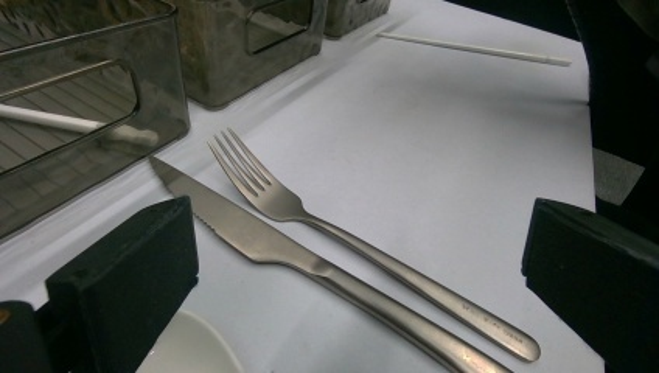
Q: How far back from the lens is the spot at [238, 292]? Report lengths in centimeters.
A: That's 15.5cm.
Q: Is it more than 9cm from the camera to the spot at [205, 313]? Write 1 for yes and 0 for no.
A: 1
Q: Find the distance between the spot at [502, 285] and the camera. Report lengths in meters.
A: That's 0.181m.
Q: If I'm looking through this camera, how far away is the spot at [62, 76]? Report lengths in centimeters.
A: It's about 14.2cm away.
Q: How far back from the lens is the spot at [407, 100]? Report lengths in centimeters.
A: 30.1cm, roughly.
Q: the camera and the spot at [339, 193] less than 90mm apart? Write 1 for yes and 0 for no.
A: 0
